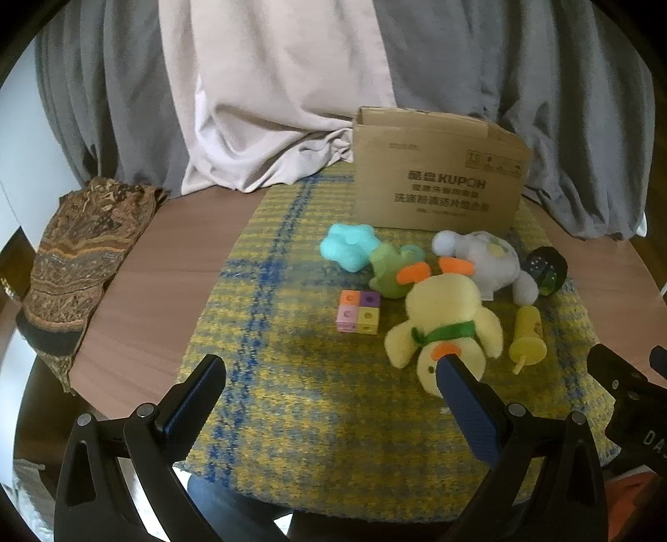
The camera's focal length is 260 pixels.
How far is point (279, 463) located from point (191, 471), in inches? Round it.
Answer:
4in.
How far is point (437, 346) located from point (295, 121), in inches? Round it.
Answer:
19in.
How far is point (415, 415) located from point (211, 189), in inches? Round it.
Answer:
24in.
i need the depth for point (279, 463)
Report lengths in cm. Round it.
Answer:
17cm.
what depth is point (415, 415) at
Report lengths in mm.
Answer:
188mm.
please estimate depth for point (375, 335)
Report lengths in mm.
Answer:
246mm.
